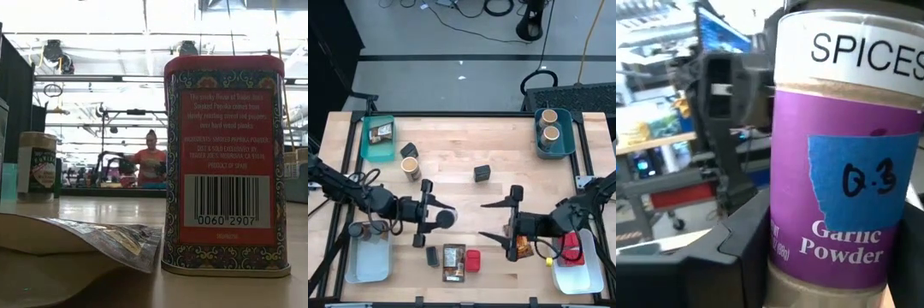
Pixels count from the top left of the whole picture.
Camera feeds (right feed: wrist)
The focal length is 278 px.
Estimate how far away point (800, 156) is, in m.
0.071
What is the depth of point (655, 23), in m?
4.131
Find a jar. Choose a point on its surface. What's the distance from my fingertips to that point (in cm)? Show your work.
Where the fingertips would meet: at (824, 205), depth ~ 11.0 cm
Jar: at (852, 163), depth ~ 6.8 cm
Forward = object depth - fingertip depth = 6.8 - 11.0 = -4.2 cm
Right of the fingertips ~ 0.3 cm
Down from the fingertips ~ -1.7 cm
Total distance = sqrt(forward**2 + right**2 + down**2) = sqrt((-4.2)**2 + 0.3**2 + (-1.7)**2) = 4.5 cm
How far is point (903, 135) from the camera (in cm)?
7.0
